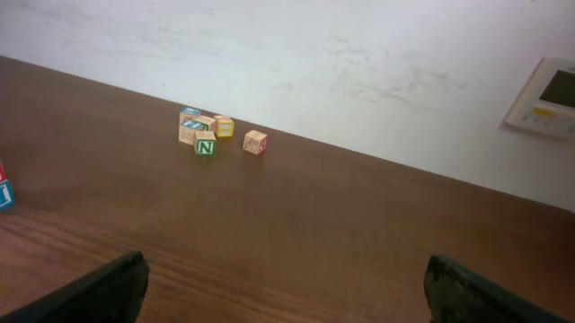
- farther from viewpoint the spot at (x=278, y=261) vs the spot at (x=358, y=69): The spot at (x=358, y=69)
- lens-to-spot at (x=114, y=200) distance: 343 mm
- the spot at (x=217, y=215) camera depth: 360 mm
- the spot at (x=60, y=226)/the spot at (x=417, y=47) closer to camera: The spot at (x=60, y=226)
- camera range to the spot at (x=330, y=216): 411 mm
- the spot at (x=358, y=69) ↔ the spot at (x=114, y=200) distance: 462 mm
